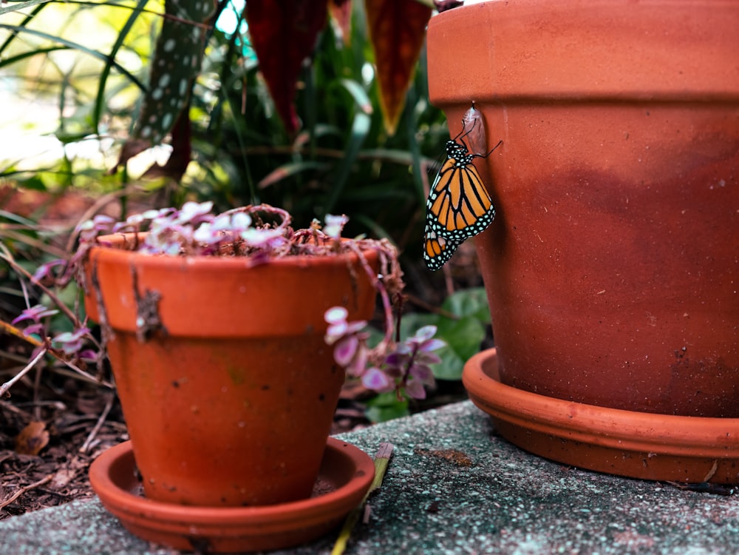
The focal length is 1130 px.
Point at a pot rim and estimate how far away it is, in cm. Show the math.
Location: (210, 260)
Opposite edges: (89, 251), (375, 256)
Size in the image = √((375 - 89)² + (256 - 251)²) = 286 px
True size ≈ 10.6 cm
Depth = focal length × true size / size in the image = 1130 × 10.6 / 286 = 41.9 cm
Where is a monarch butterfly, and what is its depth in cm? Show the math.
Location: (456, 200)
Opposite edges: (437, 269), (474, 105)
Size in the image = √((474 - 437)² + (269 - 105)²) = 168 px
True size ≈ 8.1 cm
Depth = focal length × true size / size in the image = 1130 × 8.1 / 168 = 54.5 cm
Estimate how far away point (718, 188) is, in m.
0.489
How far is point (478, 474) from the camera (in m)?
0.522
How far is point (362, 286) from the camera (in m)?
0.438
